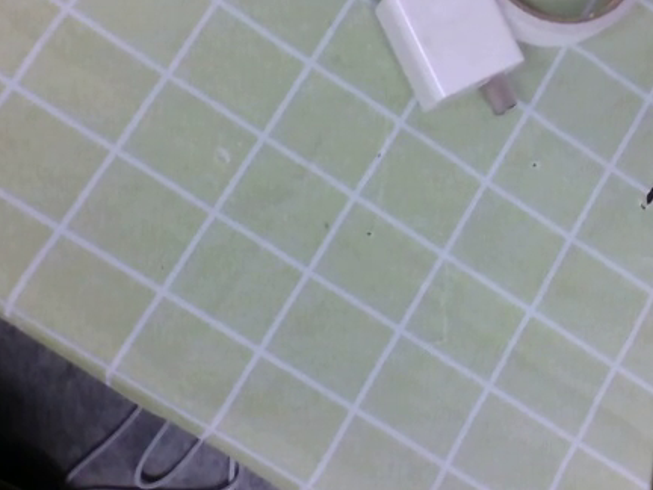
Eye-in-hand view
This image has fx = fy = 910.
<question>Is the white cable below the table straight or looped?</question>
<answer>Looped</answer>
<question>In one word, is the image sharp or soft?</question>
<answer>Soft</answer>
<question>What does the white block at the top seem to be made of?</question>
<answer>It seems to be made of glossy plastic.</answer>
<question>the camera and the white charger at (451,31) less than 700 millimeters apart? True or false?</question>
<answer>true</answer>
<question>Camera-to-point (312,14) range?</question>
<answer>~420 millimeters</answer>
